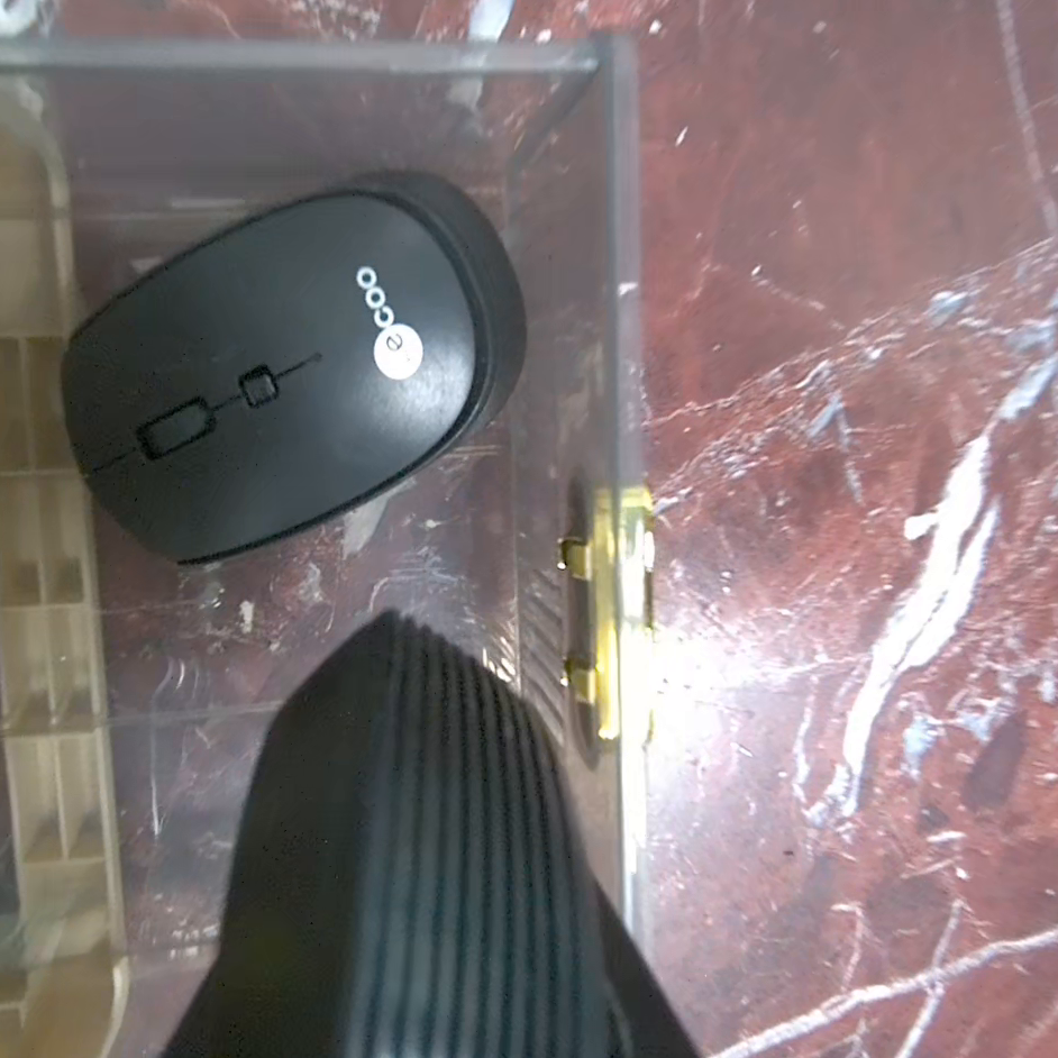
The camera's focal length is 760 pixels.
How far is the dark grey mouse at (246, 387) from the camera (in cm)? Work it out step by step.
Real size ≈ 9.6 cm
Opposite edges: (80, 464), (511, 265)
Apparent size = √((511 - 80)² + (464 - 265)²) = 475 px
Depth = focal length · real size / apparent size = 760 · 9.6 / 475 = 15.4 cm
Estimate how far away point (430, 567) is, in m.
0.195
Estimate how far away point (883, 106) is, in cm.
19.3
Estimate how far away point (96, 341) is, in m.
0.150
